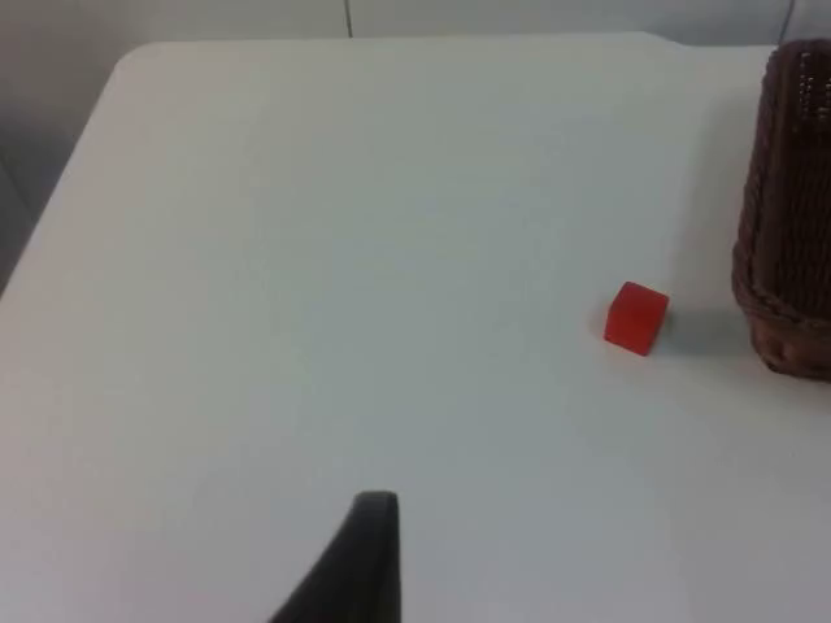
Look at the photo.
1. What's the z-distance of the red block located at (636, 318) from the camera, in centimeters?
47.8
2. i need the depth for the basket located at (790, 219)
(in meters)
0.558
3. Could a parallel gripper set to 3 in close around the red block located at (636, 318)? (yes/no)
Yes
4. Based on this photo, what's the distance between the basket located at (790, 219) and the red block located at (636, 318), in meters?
0.165
